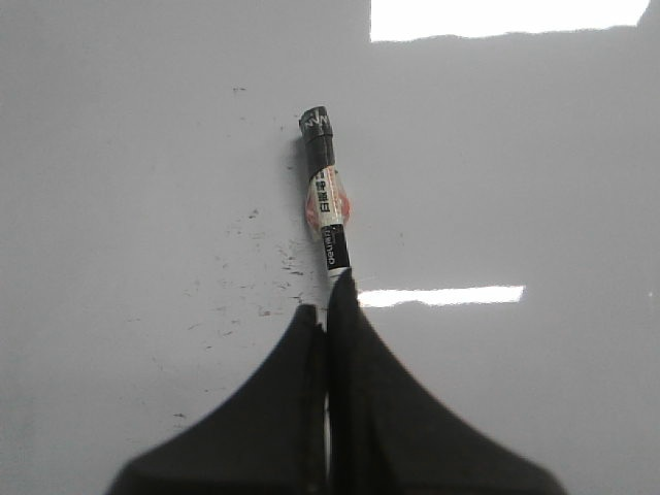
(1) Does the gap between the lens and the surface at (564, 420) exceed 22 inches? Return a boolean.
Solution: false
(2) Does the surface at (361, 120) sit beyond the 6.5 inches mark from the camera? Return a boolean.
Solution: true
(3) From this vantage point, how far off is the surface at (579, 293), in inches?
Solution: 13.3 inches
